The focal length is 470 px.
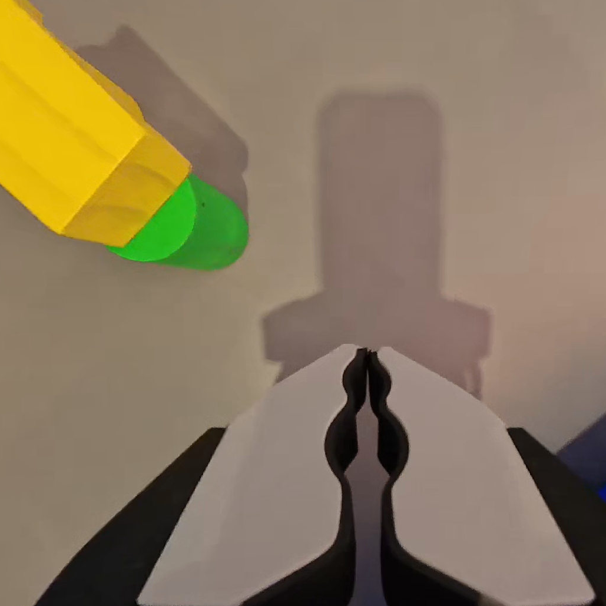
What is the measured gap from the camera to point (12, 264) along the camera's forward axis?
219mm

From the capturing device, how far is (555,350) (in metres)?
0.189

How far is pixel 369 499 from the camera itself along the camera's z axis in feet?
0.658

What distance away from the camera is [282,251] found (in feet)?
0.671

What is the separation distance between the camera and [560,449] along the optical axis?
0.188m

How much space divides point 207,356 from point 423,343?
0.092m

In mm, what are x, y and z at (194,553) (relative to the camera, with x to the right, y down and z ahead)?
(-16, 38, 69)

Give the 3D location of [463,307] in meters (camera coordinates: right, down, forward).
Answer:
(0.068, 0.004, 0.194)

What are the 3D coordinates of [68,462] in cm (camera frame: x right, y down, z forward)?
(-10.2, 7.3, 21.9)

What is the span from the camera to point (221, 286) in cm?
20.8

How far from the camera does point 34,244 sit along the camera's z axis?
218mm

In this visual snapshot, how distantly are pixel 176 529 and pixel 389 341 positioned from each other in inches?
5.46

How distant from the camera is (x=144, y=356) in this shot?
8.39 inches

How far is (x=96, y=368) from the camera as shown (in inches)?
8.50
